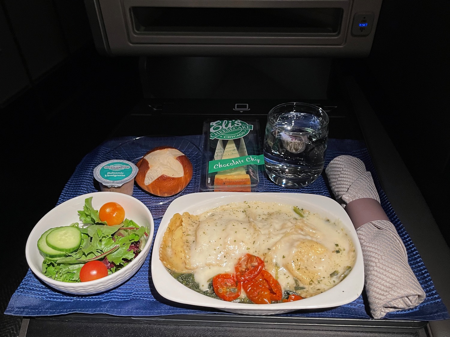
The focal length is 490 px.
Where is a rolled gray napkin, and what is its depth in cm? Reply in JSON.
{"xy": [375, 238], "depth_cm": 50.3}
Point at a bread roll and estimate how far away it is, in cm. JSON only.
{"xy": [163, 171], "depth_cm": 59.2}
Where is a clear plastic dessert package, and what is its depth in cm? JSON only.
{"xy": [232, 157], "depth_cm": 62.4}
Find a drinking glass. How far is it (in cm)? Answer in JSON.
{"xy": [295, 144], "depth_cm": 57.7}
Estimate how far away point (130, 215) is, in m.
0.56
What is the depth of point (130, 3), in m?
0.56
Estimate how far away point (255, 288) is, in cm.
47.3
